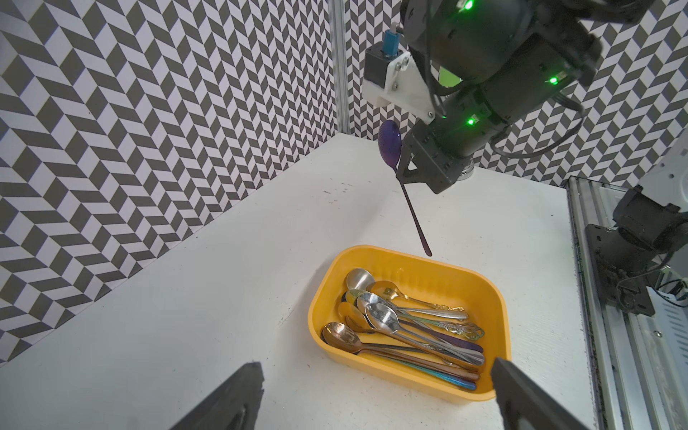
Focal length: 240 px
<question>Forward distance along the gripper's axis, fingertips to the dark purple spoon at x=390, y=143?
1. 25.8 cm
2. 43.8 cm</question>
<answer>1</answer>
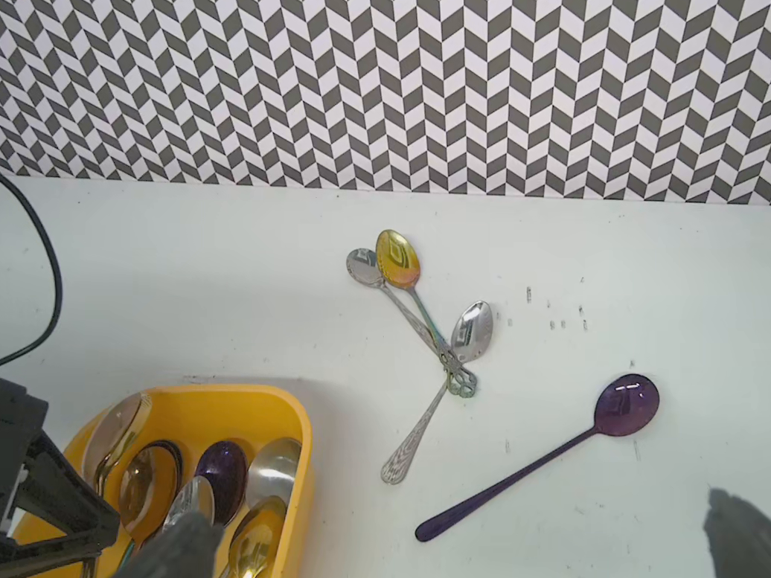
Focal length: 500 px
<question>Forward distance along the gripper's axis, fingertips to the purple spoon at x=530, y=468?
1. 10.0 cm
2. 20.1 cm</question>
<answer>2</answer>
